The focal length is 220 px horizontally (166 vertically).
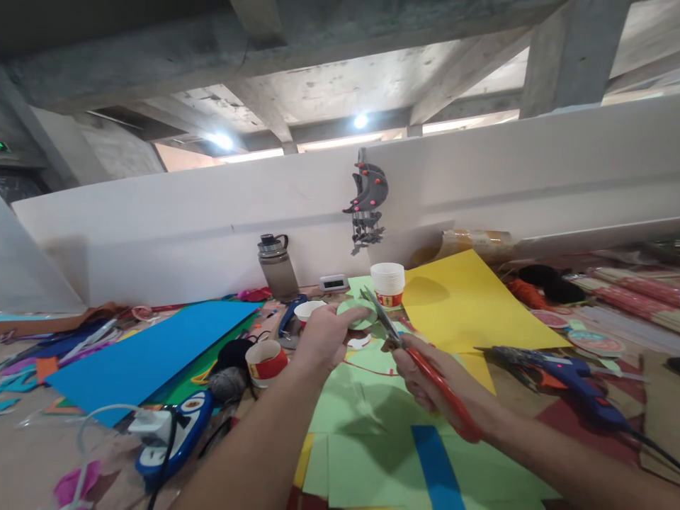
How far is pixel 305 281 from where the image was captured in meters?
0.693

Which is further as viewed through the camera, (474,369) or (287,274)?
(287,274)

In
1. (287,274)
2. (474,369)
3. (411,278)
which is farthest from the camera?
(287,274)

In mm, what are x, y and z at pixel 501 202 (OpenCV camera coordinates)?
(403, -174, 597)

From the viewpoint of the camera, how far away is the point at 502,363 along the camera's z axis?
1.192 ft

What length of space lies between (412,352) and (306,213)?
0.499m

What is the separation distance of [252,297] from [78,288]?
56.7 centimetres

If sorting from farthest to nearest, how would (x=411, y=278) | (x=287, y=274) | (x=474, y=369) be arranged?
(x=287, y=274)
(x=411, y=278)
(x=474, y=369)

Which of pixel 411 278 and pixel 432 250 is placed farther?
pixel 432 250

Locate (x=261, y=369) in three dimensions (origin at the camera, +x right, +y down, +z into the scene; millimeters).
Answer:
(-122, 232, 337)

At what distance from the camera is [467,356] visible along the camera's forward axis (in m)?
0.385

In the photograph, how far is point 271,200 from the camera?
1.963ft

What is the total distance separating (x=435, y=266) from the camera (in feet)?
1.781

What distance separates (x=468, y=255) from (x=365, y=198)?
0.901ft

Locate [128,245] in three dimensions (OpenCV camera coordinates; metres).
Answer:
(-0.628, -0.036, 0.611)

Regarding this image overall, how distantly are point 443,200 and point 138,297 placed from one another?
3.153 ft

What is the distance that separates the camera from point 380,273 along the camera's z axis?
1.631 feet

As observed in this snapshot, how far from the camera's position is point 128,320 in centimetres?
60.1

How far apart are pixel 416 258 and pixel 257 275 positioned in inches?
18.75

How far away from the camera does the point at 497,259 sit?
0.630 metres

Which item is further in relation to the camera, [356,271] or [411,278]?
[356,271]

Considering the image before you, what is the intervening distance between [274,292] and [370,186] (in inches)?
17.88

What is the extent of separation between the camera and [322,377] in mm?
251
